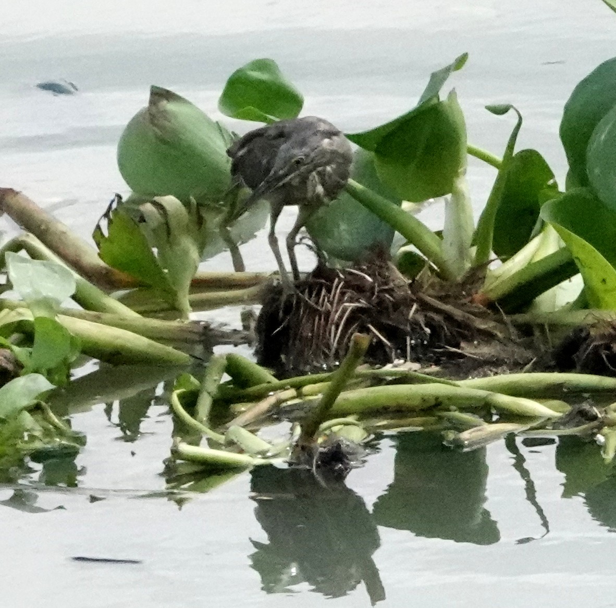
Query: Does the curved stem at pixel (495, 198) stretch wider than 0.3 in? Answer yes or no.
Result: yes
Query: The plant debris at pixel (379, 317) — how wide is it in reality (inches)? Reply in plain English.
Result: The breadth of the plant debris at pixel (379, 317) is about 6.4 in.
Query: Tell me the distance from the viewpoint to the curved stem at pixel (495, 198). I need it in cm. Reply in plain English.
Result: Relative to the camera, the curved stem at pixel (495, 198) sits at a depth of 291.6 cm.
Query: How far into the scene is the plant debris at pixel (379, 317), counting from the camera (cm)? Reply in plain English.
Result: The plant debris at pixel (379, 317) sits 283.4 cm from the camera.
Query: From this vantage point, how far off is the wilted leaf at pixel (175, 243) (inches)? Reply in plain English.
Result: Seen from the camera, the wilted leaf at pixel (175, 243) lies at a depth of 119.0 in.
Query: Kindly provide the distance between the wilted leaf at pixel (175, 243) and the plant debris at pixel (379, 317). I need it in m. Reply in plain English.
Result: From the wilted leaf at pixel (175, 243) to the plant debris at pixel (379, 317) it is 0.381 m.
